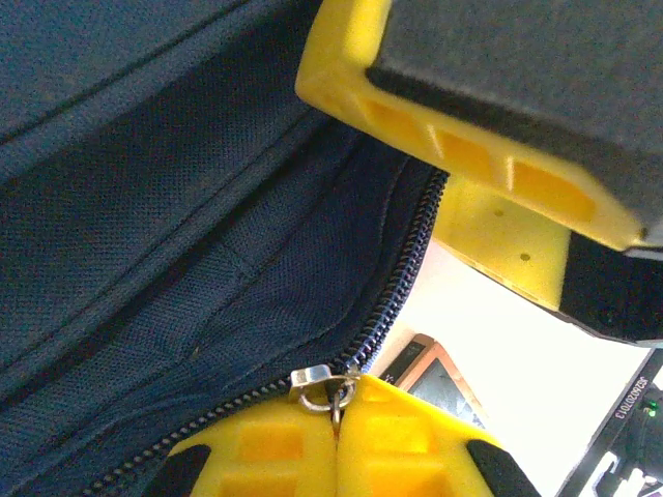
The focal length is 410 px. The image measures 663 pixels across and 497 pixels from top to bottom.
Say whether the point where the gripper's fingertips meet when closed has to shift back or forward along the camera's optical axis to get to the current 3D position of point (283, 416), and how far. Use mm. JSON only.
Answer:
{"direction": "back", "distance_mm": 21}

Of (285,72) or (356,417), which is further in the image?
(285,72)

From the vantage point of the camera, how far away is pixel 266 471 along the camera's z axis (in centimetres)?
5.8

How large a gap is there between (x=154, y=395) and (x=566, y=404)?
0.273 metres

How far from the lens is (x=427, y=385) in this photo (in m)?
0.189

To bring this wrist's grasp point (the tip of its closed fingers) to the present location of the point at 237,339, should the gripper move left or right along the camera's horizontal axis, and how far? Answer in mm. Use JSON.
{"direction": "left", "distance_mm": 27}

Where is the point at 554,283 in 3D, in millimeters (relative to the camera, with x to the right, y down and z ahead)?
(71, 11, 130)

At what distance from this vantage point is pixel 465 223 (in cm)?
14.5

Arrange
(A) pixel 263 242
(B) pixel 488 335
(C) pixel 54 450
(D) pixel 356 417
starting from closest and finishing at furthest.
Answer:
(D) pixel 356 417 < (C) pixel 54 450 < (A) pixel 263 242 < (B) pixel 488 335

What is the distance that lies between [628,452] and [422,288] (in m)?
0.258

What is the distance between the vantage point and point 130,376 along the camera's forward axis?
106 mm

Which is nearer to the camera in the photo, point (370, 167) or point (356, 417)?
point (356, 417)

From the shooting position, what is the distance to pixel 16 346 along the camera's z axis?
92 mm

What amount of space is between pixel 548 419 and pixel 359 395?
24.2cm

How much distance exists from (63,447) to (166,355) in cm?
3.0

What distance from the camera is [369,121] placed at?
6.4 centimetres

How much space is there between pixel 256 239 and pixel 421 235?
49mm

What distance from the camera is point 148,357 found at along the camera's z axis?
4.25 inches

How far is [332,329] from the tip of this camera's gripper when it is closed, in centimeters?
2.2

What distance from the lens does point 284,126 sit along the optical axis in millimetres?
119

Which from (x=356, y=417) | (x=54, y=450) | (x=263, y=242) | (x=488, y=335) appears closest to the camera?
(x=356, y=417)

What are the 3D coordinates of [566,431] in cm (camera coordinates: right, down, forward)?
(16.0, 12.5, 27.5)

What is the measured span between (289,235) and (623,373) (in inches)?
12.39

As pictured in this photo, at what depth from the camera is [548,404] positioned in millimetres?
262

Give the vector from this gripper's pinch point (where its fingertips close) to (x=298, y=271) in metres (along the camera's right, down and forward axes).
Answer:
(-0.012, -0.028, 0.031)

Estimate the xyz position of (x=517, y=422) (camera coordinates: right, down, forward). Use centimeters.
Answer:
(11.3, 10.7, 24.6)
